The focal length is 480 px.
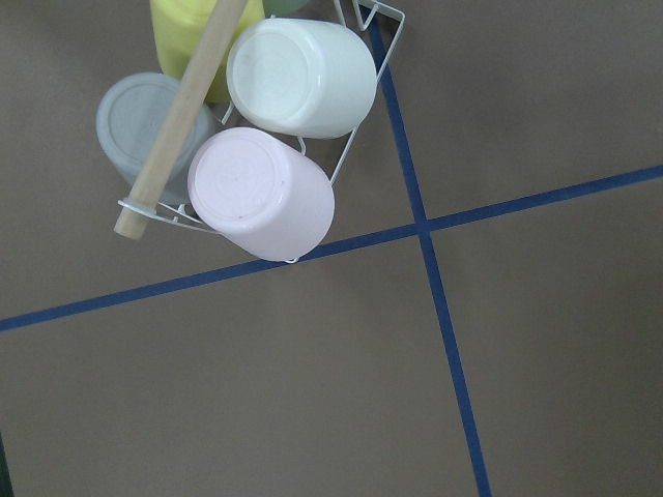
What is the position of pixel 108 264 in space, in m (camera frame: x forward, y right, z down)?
(0.417, -0.194, 0.011)

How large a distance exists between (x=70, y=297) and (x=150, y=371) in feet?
0.312

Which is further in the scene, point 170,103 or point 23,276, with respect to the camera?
point 23,276

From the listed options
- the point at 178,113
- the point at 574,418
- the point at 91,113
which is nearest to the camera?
the point at 178,113

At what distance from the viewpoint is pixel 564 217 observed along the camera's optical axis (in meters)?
0.398

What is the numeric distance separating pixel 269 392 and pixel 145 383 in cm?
10.8

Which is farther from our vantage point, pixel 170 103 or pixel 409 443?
pixel 409 443

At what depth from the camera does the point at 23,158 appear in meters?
0.423

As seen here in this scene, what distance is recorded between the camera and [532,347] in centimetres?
39.8

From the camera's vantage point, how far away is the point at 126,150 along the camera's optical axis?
0.253 m

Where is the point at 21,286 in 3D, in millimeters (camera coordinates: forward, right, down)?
(421, -273, 31)

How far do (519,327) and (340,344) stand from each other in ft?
0.489

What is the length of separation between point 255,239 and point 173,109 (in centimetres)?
7.8

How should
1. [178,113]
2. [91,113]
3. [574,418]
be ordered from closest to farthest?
1. [178,113]
2. [574,418]
3. [91,113]

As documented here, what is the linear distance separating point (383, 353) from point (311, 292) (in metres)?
0.080

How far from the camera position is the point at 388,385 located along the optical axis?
40.3 centimetres

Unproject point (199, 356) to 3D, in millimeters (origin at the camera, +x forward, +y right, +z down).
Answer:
(412, -113, 90)

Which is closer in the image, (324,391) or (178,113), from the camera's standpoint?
(178,113)

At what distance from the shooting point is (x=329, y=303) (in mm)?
407

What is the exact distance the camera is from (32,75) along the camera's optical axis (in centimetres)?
42.4

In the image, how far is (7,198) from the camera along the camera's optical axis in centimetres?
42.3

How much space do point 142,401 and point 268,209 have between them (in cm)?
26.1

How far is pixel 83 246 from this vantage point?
1.374 feet
